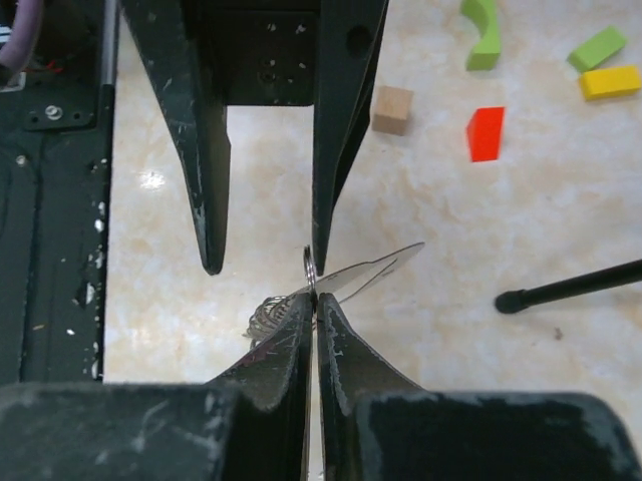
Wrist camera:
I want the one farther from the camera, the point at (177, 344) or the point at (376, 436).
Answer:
My answer is the point at (177, 344).
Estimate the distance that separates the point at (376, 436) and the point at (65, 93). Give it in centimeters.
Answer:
About 48.9 centimetres apart.
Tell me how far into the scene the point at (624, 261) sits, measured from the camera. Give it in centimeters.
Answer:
The depth is 36.8 centimetres.
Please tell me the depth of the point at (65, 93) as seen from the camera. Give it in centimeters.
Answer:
Roughly 42.1 centimetres from the viewpoint.
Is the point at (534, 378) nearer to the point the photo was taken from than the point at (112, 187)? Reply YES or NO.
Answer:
YES.
